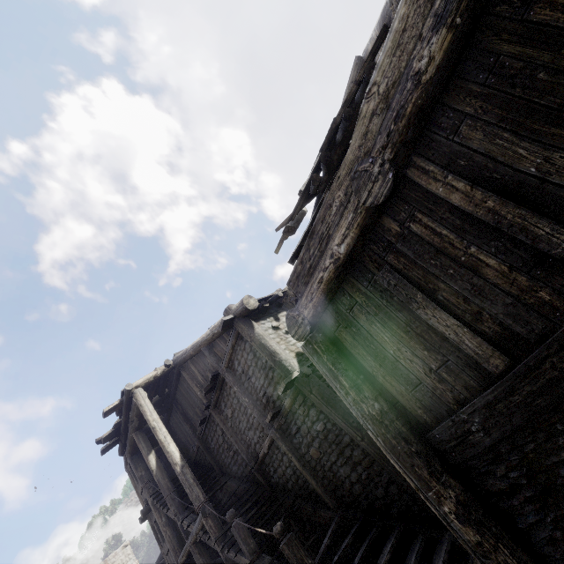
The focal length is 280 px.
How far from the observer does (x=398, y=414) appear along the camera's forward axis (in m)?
3.77

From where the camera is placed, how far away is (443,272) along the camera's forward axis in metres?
3.06

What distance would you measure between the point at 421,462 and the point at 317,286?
8.34 ft

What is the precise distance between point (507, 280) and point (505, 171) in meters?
1.02

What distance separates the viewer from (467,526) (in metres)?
3.12

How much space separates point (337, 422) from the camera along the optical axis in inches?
283

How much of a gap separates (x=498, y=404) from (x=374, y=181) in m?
2.74

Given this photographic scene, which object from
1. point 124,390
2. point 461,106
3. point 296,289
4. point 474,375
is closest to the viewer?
point 461,106

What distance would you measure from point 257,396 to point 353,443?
11.5 feet

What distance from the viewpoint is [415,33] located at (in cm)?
287

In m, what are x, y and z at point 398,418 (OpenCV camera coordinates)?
(1.54, 1.80, 3.73)

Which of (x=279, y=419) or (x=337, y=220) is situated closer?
(x=337, y=220)

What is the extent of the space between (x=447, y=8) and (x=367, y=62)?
2.38 meters

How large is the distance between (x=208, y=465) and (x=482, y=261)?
1444 centimetres

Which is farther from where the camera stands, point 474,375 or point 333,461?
point 333,461

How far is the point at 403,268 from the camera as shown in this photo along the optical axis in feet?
11.2

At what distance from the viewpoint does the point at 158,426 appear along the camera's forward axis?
417 inches

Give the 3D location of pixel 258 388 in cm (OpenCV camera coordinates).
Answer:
(-78, 353, 937)

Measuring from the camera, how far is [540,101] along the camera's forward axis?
2.39 meters

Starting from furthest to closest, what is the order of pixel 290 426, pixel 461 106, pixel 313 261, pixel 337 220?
pixel 290 426, pixel 313 261, pixel 337 220, pixel 461 106

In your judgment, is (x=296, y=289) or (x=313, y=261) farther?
(x=296, y=289)

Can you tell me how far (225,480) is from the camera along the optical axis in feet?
37.3

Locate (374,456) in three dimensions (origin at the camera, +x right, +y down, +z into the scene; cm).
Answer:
(221, 413, 670)
